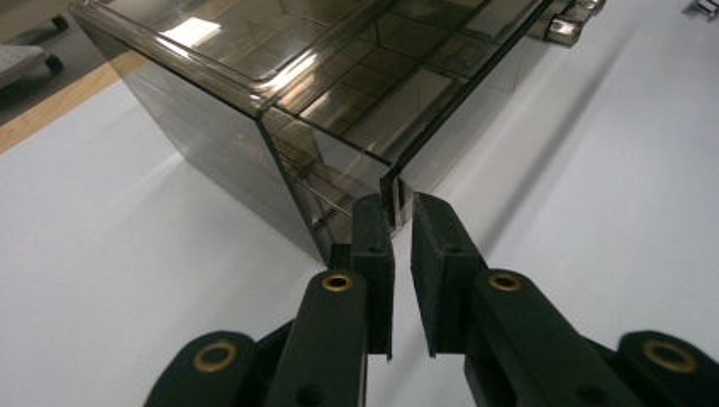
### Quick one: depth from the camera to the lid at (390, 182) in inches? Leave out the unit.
3.5

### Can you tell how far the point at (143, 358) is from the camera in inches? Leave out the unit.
6.8

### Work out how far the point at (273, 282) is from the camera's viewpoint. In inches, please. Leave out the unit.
7.4

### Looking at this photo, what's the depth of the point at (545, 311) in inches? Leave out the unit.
2.4

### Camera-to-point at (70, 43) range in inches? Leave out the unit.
61.8

